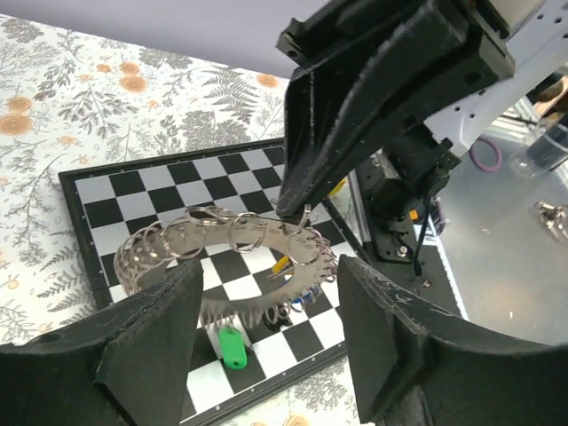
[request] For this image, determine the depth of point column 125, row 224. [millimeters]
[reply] 416 millimetres
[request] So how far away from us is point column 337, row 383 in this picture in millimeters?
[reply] 402 millimetres
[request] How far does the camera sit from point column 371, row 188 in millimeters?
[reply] 580 millimetres
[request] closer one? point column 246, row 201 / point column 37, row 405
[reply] point column 37, row 405
